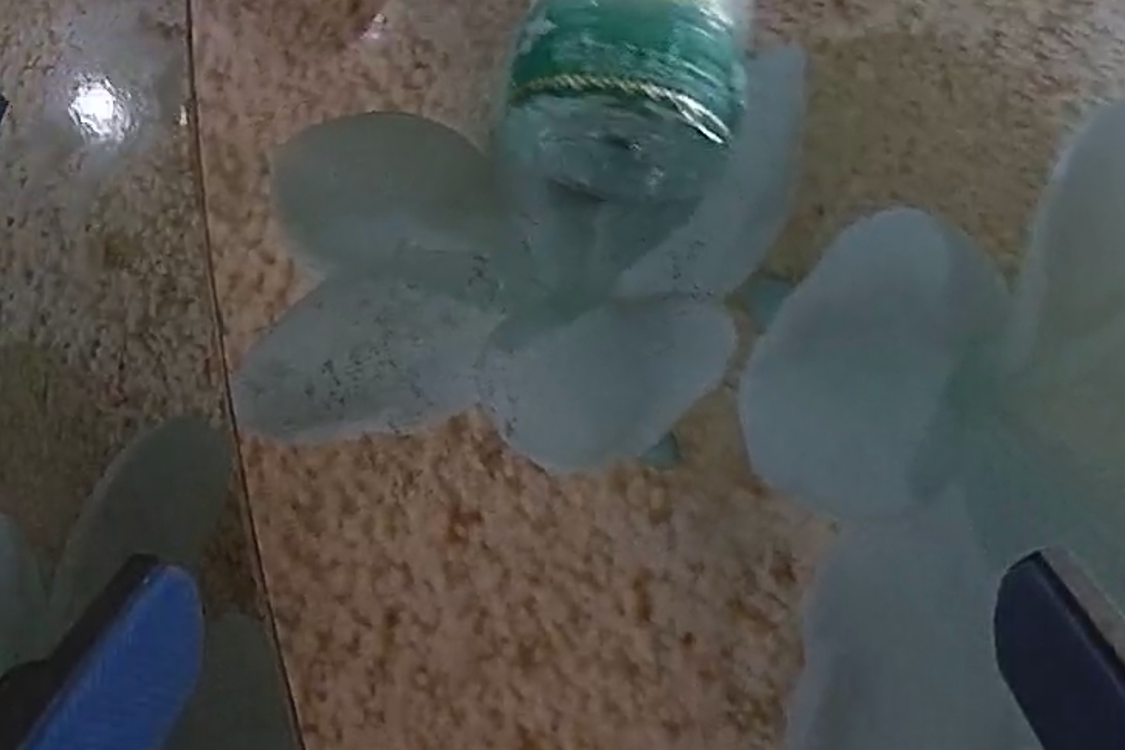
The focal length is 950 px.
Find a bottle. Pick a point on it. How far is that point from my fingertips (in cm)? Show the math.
Where the fingertips would meet: at (611, 548), depth ≈ 12.9 cm
Bottle: at (625, 61), depth ≈ 22.9 cm
Ahead = object depth − fingertip depth = 22.9 − 12.9 = 10.0 cm
Right of the fingertips ≈ 0.4 cm
Down from the fingertips ≈ -9.1 cm
Total distance = √(ahead² + right² + down²) = √(10.0² + 0.4² + (-9.1)²) = 13.5 cm
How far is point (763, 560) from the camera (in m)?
0.246
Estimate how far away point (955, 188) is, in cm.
27.3
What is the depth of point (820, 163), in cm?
28.2
